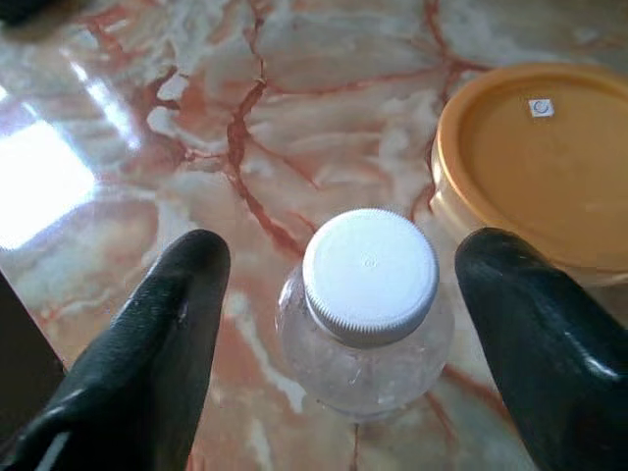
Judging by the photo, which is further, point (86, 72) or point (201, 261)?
point (86, 72)

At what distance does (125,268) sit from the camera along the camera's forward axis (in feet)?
0.79

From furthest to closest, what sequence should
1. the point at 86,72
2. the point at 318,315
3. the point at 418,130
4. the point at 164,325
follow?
the point at 86,72 → the point at 418,130 → the point at 318,315 → the point at 164,325

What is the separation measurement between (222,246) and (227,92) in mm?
243

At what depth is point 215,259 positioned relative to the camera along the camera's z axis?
0.314 feet

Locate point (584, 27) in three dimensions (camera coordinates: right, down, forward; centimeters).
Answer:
(22.3, -17.0, 32.9)

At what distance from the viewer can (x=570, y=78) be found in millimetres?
217

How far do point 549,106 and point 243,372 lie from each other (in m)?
0.22

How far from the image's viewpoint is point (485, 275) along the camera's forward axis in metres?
0.09

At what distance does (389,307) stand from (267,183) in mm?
197

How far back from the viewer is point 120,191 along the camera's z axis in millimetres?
269

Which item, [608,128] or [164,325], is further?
[608,128]

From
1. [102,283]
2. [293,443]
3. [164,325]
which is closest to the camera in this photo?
[164,325]

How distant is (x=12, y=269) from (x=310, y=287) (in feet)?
0.81

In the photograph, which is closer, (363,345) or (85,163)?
(363,345)

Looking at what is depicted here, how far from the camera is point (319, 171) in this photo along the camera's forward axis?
269 mm

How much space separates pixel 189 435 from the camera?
0.07 meters

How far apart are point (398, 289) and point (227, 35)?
0.34 m

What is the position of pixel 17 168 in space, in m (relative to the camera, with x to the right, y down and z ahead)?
(-0.217, -0.046, 0.286)

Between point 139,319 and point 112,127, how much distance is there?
0.937 ft

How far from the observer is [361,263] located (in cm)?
8.6

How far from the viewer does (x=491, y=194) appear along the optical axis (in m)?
0.19

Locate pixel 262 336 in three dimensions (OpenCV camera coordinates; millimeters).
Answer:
(-29, 56, 215)
